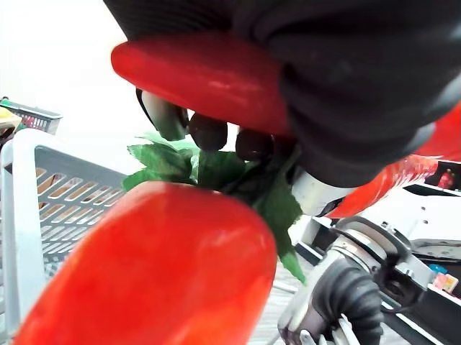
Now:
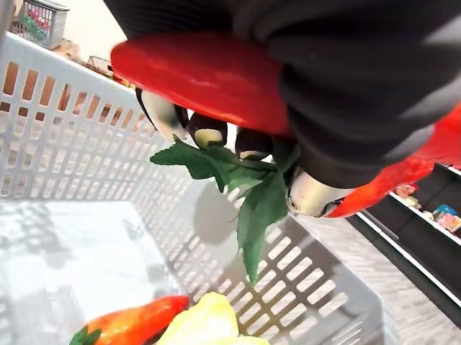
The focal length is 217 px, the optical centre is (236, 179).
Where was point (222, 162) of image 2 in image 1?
moved
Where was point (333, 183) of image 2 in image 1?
on the gripper
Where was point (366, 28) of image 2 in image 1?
on the gripper
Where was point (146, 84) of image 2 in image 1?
on the gripper
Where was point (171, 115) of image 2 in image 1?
on the gripper
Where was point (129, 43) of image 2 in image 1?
on the gripper
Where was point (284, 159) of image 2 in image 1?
on the gripper
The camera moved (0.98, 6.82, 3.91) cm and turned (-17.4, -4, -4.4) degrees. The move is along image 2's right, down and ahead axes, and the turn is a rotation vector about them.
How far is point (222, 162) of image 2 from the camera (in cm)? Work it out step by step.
Match in image 1: it moved, so can't triangulate
Depth: about 11.4 cm
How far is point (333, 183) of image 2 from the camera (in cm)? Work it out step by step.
Match in image 1: it moves with the camera, so can't triangulate
Depth: about 8.1 cm
